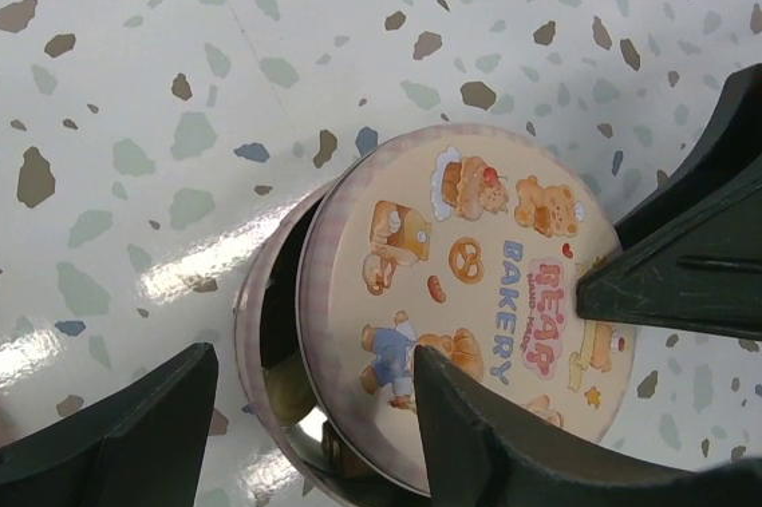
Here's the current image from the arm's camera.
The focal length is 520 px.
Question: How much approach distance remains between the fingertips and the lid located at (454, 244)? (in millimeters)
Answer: 39

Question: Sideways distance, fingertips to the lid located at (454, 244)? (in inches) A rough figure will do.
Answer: 2 to the right

